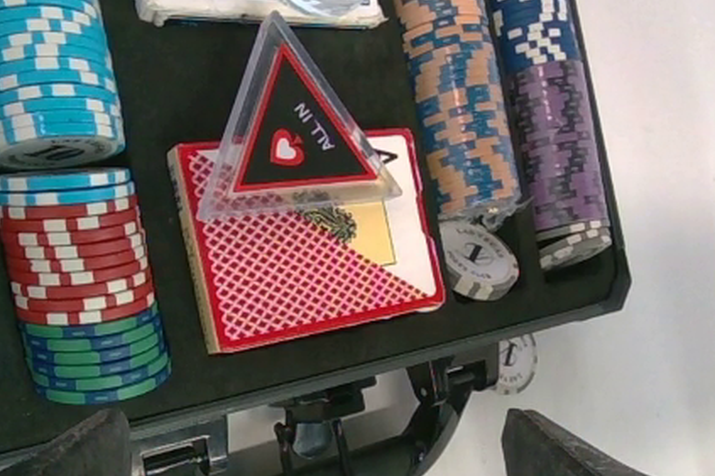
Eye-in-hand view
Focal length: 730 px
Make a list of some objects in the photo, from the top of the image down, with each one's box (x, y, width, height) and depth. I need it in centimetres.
- clear triangular all-in button: [199, 14, 200, 205]; 22.8 cm
- white poker chip: [439, 221, 82, 79]; 29.1 cm
- red poker chip: [2, 233, 143, 27]; 20.8 cm
- red poker chip: [8, 257, 141, 33]; 19.6 cm
- white poker chip: [495, 334, 43, 61]; 36.3 cm

